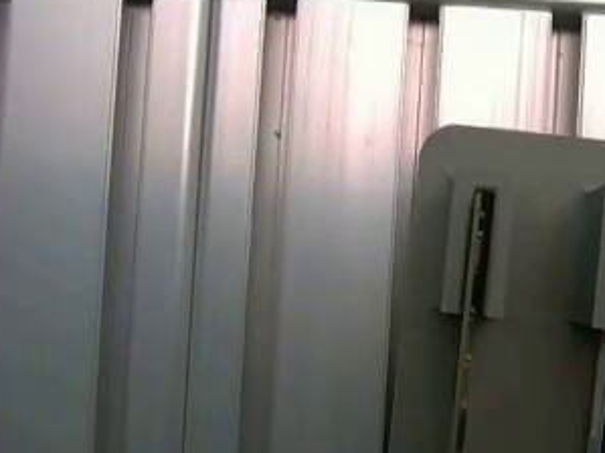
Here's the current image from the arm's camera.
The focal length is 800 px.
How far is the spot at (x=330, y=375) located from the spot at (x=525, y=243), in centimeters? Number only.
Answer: 6
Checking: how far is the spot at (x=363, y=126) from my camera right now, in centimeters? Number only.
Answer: 22
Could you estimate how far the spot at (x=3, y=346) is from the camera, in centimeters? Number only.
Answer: 23
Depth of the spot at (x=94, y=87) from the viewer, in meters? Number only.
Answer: 0.23
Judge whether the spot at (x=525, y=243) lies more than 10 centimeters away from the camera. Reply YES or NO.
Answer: YES
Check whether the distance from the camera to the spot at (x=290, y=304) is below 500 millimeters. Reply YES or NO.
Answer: YES
